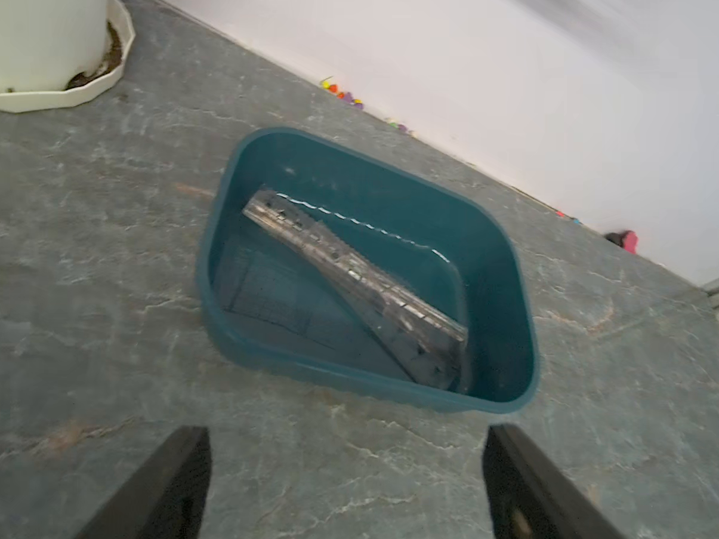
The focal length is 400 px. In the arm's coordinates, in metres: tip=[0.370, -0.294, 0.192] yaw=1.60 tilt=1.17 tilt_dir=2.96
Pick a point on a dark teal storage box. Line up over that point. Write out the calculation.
Dark teal storage box: pixel (522, 298)
Spot straight below the gripper: (201, 503)
Gap right in the image ~ 0.209 m
Gap up in the image ~ 0.126 m
Image right, in the arm's axes = (cos(yaw), sin(yaw)) = (cos(1.60), sin(1.60)) = (-0.029, 1.000)
Image up, in the arm's axes = (-sin(yaw), cos(yaw)) = (-1.000, -0.029)
Move = gap right * image right + gap up * image up = 0.209 * (-0.029, 1.000) + 0.126 * (-1.000, -0.029) = (-0.132, 0.205) m
New position = tip + move = (0.370, -0.294) + (-0.132, 0.205) = (0.238, -0.089) m
Distance to move = sqrt((-0.132)**2 + 0.205**2) = 0.244 m
Already lined up (within 0.02 m)? 0.244 >= 0.02, so no
